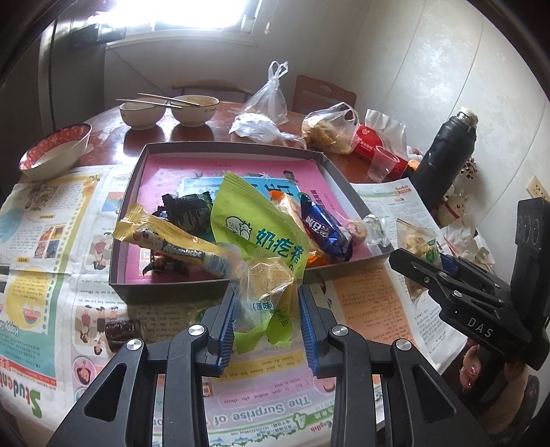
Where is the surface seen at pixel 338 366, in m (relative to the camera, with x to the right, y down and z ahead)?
(0.024, 0.047, 0.063)

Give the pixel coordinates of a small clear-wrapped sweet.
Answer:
[364,229]

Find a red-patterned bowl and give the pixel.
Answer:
(55,151)

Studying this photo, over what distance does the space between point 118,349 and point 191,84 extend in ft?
4.239

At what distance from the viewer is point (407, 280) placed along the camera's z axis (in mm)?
147

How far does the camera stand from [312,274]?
19.5cm

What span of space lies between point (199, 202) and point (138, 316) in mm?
120

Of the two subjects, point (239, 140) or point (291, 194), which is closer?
point (291, 194)

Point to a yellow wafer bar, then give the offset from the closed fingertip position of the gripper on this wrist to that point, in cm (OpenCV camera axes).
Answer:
[165,241], offset (-7.8, -3.1, 1.4)

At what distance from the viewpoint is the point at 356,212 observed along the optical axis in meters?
0.295

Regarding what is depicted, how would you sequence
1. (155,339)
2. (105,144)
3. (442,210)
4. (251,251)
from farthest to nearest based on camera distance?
(442,210) > (105,144) > (155,339) > (251,251)

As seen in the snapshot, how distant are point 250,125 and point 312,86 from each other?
3.048 ft

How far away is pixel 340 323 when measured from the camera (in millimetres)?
197

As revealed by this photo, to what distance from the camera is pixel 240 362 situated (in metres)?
0.151

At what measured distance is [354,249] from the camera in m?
0.239

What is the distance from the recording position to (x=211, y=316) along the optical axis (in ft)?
0.290

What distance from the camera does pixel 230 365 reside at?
0.147 metres

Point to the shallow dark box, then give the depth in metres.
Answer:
[220,285], 0.160 metres

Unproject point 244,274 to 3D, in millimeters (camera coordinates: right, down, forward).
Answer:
(-13, 20, 107)

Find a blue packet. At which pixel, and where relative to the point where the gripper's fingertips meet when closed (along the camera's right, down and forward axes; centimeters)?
[325, 229], offset (5.3, -4.1, 7.1)

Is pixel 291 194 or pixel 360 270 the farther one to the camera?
pixel 291 194

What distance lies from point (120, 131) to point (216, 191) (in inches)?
13.02

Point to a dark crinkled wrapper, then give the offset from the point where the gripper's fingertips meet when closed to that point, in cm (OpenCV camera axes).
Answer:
(187, 210), offset (-7.5, -5.8, 5.0)
